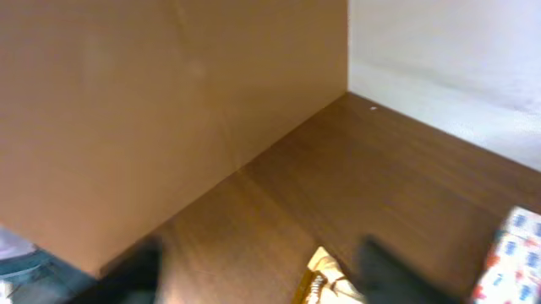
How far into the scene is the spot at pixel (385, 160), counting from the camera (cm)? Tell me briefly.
64.4 centimeters or so.
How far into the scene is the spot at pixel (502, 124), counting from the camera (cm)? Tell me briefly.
54.9 centimeters or so.
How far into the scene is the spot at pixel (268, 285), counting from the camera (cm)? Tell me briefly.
50.1 centimeters or so.
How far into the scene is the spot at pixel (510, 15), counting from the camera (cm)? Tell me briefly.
44.6 centimeters or so.
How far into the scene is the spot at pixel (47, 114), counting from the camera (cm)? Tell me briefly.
39.9 centimeters or so.
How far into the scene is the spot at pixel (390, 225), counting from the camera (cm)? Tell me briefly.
53.2 centimeters or so.
